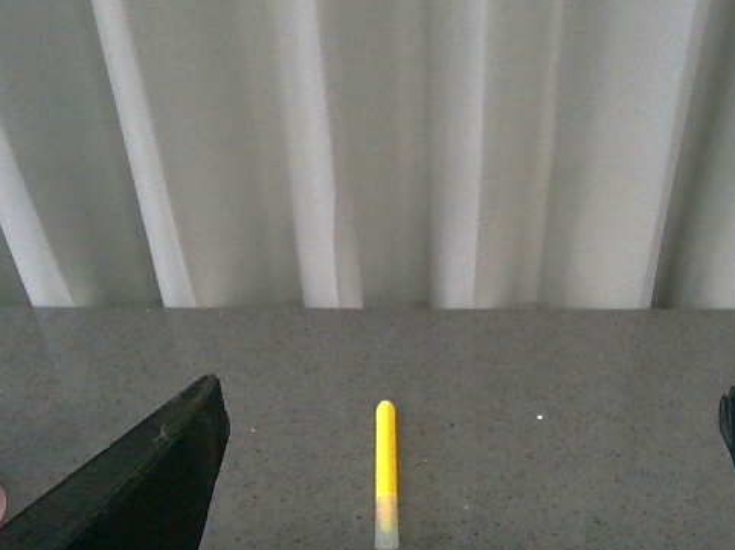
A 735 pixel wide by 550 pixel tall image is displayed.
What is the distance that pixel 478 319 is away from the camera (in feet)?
2.079

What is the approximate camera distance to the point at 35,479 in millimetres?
480

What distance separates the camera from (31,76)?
0.587 metres

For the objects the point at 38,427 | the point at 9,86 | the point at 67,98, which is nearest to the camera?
the point at 38,427

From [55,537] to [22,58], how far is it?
625mm

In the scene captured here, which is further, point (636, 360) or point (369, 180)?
point (369, 180)

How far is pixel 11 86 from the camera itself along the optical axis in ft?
1.894

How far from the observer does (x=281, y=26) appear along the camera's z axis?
0.535 meters

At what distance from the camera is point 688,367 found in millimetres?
544

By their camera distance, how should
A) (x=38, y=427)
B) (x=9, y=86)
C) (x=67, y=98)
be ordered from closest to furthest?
(x=38, y=427) → (x=9, y=86) → (x=67, y=98)

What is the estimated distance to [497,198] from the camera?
0.597 meters

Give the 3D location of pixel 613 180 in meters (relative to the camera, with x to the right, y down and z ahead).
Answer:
(0.242, -0.093, 0.576)

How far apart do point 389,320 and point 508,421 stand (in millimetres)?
185

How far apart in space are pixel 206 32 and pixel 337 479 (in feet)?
1.322

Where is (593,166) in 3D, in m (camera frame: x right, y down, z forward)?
(0.224, -0.107, 0.582)

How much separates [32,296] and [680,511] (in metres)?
0.677

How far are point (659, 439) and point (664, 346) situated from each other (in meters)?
0.134

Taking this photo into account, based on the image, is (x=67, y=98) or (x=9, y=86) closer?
(x=9, y=86)

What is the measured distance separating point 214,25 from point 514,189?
324 mm

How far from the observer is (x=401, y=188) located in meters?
0.642

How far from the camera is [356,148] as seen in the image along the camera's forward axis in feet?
1.947

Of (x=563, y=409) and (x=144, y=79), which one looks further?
(x=144, y=79)

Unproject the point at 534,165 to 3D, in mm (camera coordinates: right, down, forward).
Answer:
(171, -113, 608)
